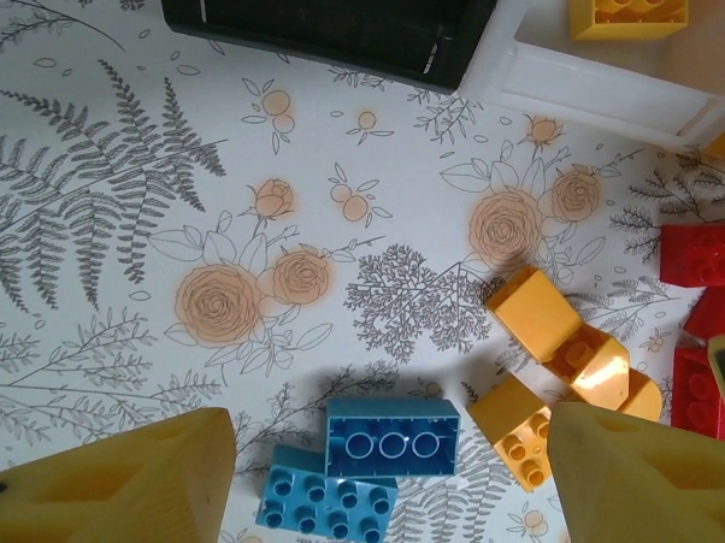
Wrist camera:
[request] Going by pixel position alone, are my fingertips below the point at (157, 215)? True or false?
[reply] true
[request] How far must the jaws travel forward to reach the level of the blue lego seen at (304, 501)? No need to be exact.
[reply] approx. 8 centimetres
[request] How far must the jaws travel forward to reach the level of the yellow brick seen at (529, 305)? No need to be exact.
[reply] approx. 13 centimetres
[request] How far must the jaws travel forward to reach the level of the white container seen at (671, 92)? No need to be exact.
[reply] approx. 14 centimetres
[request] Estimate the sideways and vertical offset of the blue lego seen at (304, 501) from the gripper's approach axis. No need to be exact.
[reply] left: 4 centimetres, down: 13 centimetres
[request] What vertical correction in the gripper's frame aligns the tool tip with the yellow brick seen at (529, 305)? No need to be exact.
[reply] down: 5 centimetres
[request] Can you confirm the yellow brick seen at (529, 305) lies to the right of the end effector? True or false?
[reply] true
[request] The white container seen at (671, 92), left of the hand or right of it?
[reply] right
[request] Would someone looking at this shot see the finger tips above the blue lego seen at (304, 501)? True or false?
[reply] true
